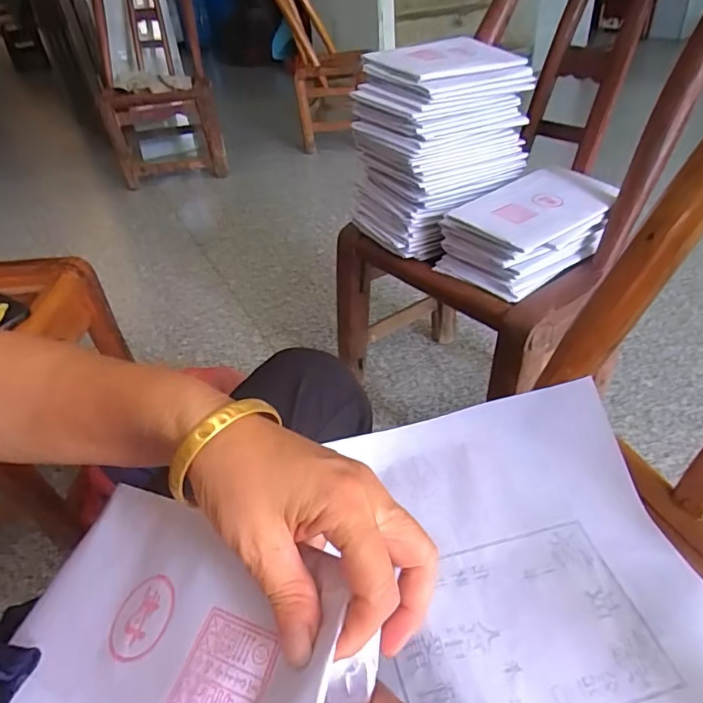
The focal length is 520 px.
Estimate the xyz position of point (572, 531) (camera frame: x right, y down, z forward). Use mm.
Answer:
(173, 141, 402)

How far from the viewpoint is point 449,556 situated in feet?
1.279

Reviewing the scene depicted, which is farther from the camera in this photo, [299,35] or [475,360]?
[299,35]

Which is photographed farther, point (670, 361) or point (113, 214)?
point (113, 214)

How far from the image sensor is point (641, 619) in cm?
35.3

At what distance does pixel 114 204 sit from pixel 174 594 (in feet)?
5.936

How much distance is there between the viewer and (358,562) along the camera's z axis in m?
0.199

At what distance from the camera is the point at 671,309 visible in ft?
3.680

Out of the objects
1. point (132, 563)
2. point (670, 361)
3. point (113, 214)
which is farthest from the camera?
point (113, 214)

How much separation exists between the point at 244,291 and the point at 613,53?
37.21 inches

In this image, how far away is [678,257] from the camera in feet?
1.210

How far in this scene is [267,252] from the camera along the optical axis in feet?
4.741

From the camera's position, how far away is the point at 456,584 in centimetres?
37.4

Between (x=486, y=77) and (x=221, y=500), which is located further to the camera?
(x=486, y=77)

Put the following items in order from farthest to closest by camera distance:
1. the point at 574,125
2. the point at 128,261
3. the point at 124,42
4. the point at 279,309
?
the point at 124,42, the point at 128,261, the point at 279,309, the point at 574,125

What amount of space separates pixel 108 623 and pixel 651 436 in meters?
0.858

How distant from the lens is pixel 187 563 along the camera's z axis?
261 mm

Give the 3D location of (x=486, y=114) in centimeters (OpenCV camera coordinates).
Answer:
(18.3, -32.2, 69.9)

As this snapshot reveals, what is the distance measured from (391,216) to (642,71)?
20.59 inches

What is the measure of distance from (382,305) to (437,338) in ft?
0.647

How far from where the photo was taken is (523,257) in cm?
61.8

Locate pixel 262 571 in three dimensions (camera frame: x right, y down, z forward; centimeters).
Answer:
(-3.6, 8.9, 20.9)

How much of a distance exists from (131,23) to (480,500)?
84.28 inches
